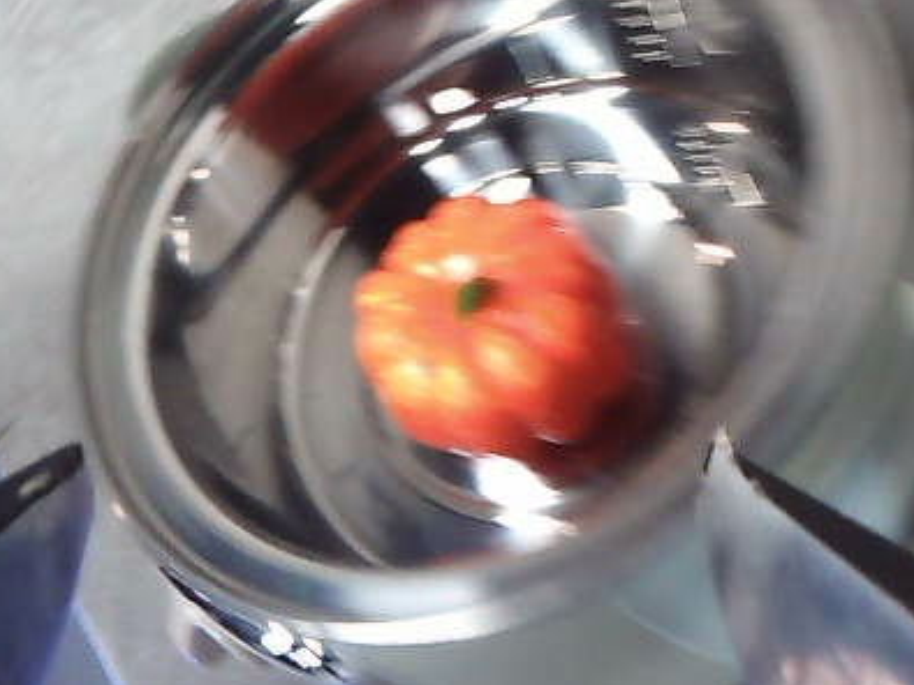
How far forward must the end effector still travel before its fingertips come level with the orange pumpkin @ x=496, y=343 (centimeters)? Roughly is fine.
Still 15 centimeters.
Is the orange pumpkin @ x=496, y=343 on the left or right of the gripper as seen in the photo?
The answer is right.
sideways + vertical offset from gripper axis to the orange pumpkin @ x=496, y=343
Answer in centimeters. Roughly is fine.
Shift 3 centimeters to the right and 5 centimeters down.
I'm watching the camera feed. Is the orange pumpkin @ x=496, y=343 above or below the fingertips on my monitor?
In the photo, the orange pumpkin @ x=496, y=343 is above the fingertips.
